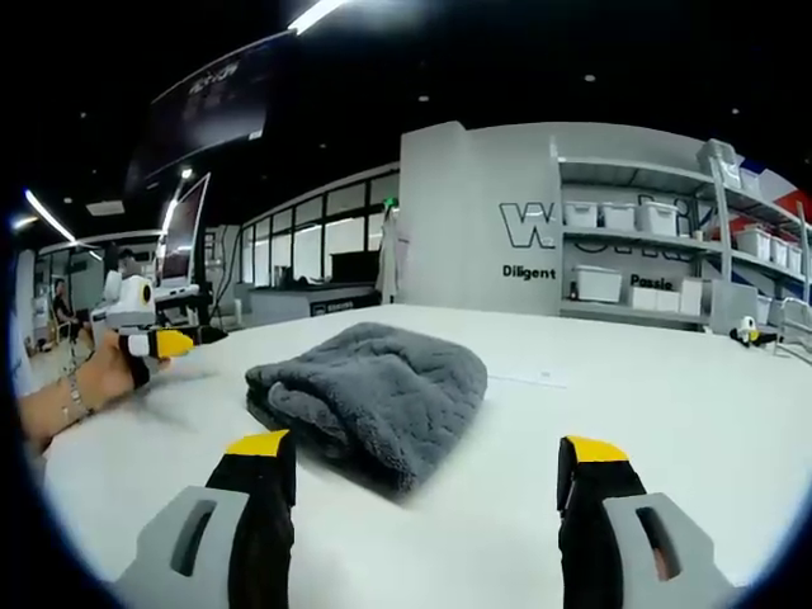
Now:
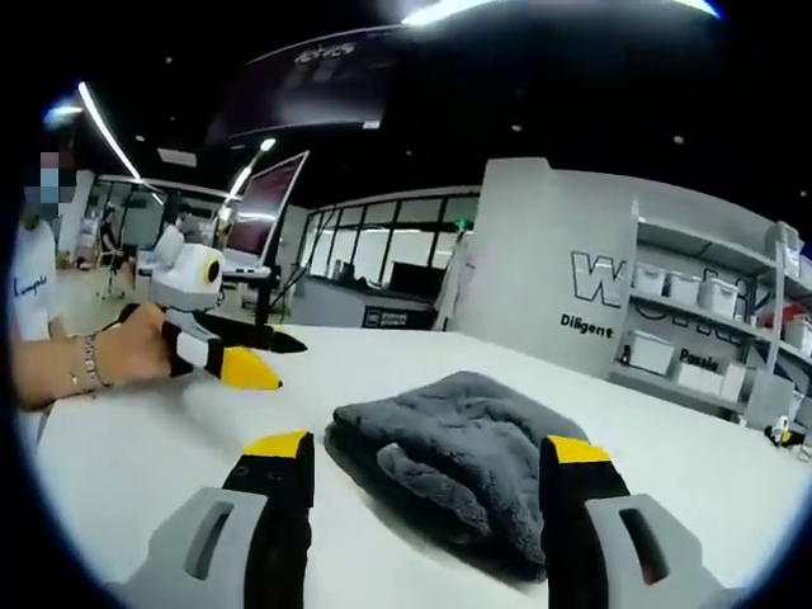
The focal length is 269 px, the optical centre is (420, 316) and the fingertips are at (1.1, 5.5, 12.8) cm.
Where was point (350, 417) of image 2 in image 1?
[255, 374]
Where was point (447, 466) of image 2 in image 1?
[310, 388]
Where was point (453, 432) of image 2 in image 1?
[334, 368]
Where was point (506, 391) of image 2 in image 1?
[393, 331]
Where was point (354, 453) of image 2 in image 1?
[264, 404]
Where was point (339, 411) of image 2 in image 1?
[248, 373]
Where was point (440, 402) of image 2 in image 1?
[334, 352]
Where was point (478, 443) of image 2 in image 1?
[350, 372]
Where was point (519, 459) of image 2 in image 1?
[388, 380]
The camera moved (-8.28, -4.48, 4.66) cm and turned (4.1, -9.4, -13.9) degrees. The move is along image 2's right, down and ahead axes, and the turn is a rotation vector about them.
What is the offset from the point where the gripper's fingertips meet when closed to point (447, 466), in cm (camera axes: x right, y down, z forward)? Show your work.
In image 1: (310, 388)
Lens distortion: too large to triangulate
Estimated depth ≈ 14.9 cm
Right of the camera ≈ 1.7 cm
Down from the camera ≈ 9.4 cm
Offset = (right, down, depth) - fingertips = (1.7, 9.4, 14.9) - (1.1, 5.5, 12.8) = (0.6, 3.9, 2.1) cm
Between the fingers? no
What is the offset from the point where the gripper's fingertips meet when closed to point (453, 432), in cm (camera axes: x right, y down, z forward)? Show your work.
In image 1: (334, 368)
Lens distortion: too large to triangulate
Estimated depth ≈ 20.4 cm
Right of the camera ≈ 2.7 cm
Down from the camera ≈ 9.4 cm
Offset = (right, down, depth) - fingertips = (2.7, 9.4, 20.4) - (1.1, 5.5, 12.8) = (1.6, 3.9, 7.6) cm
Between the fingers? no
